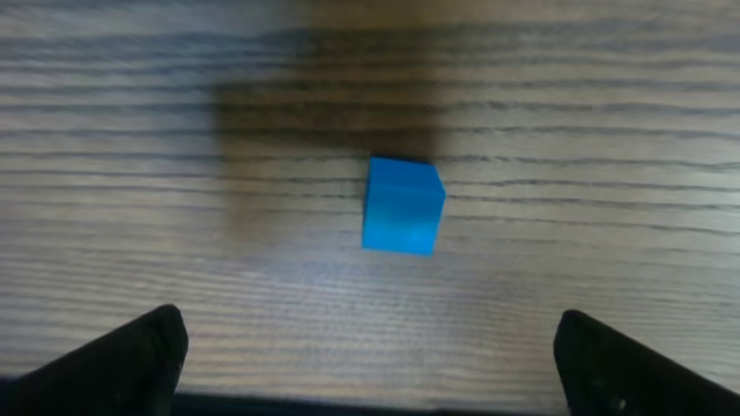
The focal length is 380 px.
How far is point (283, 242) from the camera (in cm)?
17.3
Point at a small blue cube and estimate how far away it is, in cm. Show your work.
Position in the image: (402, 222)
Edge pixels: (365, 202), (442, 210)
Apparent size = √((442 − 365)² + (210 − 202)²) = 77 px
Real size ≈ 2.7 cm
Distance = focal length × real size / apparent size = 380 × 2.7 / 77 = 13.3 cm
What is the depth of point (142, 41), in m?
0.13
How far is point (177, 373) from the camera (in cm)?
9.9
